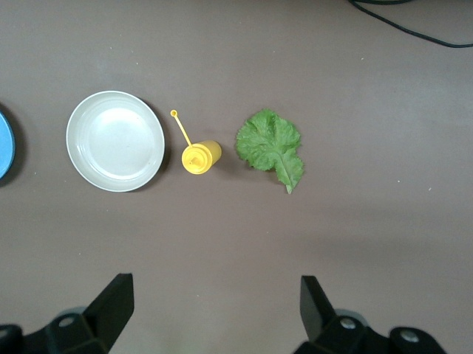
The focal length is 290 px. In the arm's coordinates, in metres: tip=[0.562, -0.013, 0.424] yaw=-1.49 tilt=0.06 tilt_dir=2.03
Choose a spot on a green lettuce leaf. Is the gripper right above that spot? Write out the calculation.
Green lettuce leaf: at (268, 139)
Going straight down, the gripper lands at: (242, 178)
Offset right in the picture ~ 0.052 m
Offset up in the picture ~ 0.079 m
Picture right, in the arm's axes = (cos(yaw), sin(yaw)) = (cos(-1.49), sin(-1.49)) = (0.081, -0.997)
Picture up, in the arm's axes = (-sin(yaw), cos(yaw)) = (0.997, 0.081)
Move = offset right * picture right + offset up * picture up = 0.052 * (0.081, -0.997) + 0.079 * (0.997, 0.081) = (0.083, -0.045) m
Goal = tip + move = (0.562, -0.013) + (0.083, -0.045) = (0.645, -0.058) m
Distance to move = sqrt(0.083**2 + (-0.045)**2) = 0.094 m
Lined up (within 0.02 m)? 0.094 >= 0.02, so no
